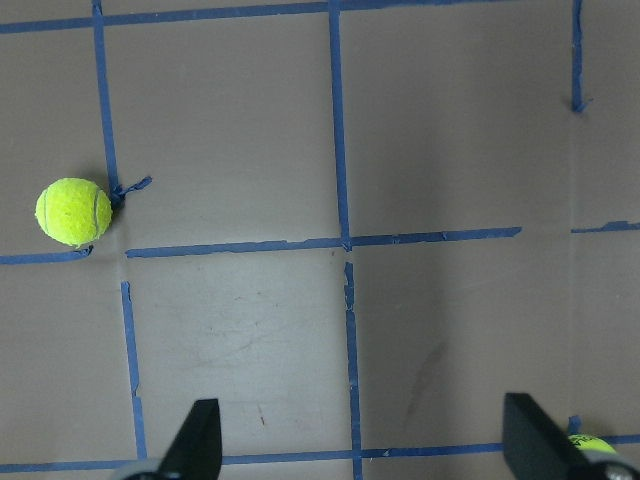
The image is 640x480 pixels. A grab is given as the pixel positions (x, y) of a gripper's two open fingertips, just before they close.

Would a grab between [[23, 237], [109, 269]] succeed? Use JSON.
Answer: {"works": false, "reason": "misses"}

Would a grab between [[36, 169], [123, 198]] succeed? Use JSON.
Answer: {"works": false, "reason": "slips"}

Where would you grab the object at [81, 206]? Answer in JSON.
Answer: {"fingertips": [[71, 167], [84, 254]]}

